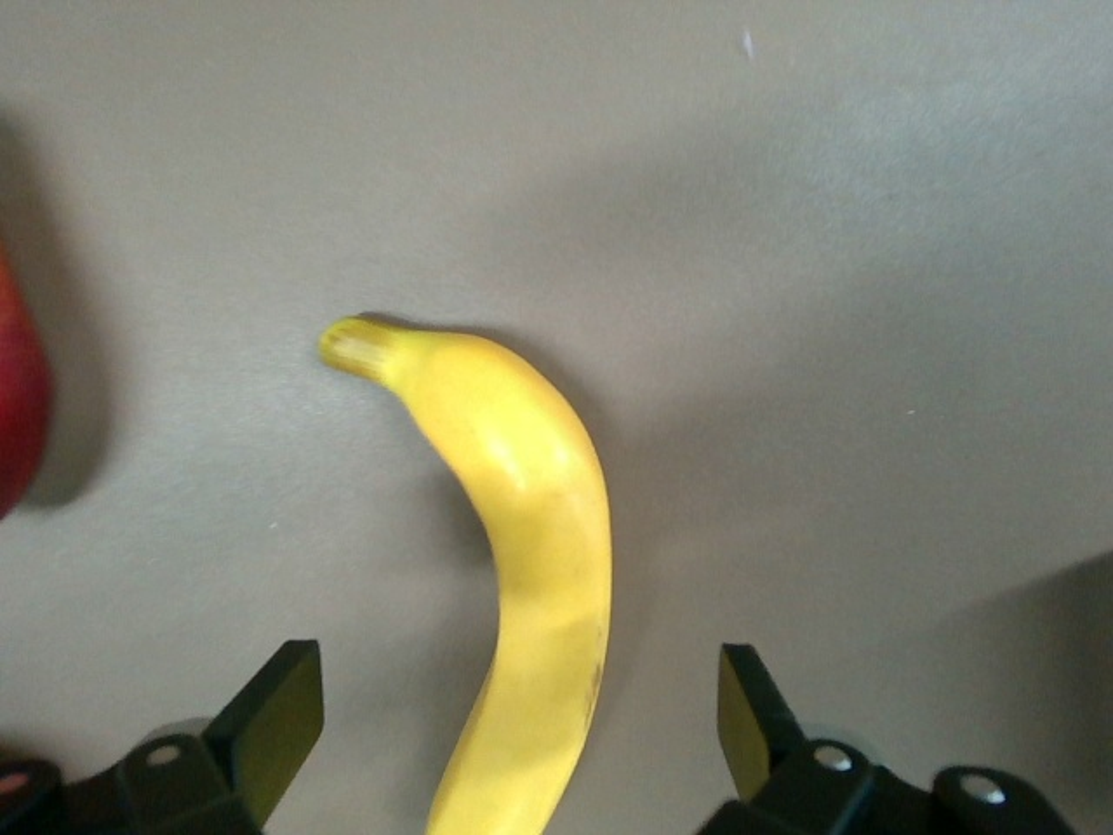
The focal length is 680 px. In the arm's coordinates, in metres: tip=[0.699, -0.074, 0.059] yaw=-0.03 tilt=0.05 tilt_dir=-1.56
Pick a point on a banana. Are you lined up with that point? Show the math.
Banana: at (522, 557)
Going straight down, the gripper lands at: (525, 633)
Error right in the picture ≈ -0.001 m
Error up in the picture ≈ 0.022 m
Picture right, in the arm's axes = (cos(yaw), sin(yaw)) = (cos(-0.03), sin(-0.03)) = (1.000, -0.030)
Picture up, in the arm's axes = (-sin(yaw), cos(yaw)) = (0.030, 1.000)
Move = error right * picture right + error up * picture up = -0.001 * (1.000, -0.030) + 0.022 * (0.030, 1.000) = (0.000, 0.022) m
Goal = tip + move = (0.699, -0.074) + (0.000, 0.022) = (0.699, -0.052) m
Length of the move = sqrt(0.000^2 + 0.022^2) = 0.022 m
Lined up (within 0.02 m)? 0.022 >= 0.02, so no
